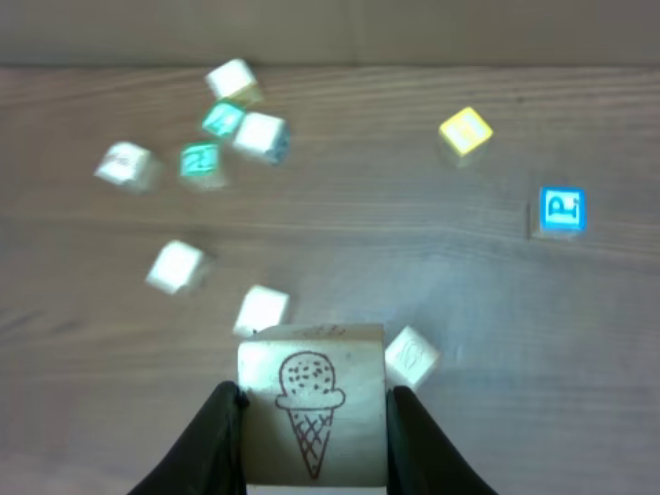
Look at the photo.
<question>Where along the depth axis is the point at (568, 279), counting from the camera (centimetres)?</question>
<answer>Approximately 32.7 centimeters</answer>
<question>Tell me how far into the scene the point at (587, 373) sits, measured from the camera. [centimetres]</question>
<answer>Approximately 31.0 centimeters</answer>
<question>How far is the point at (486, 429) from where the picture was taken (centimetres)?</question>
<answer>Approximately 31.4 centimeters</answer>
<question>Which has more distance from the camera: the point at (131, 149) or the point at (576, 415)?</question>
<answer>The point at (131, 149)</answer>
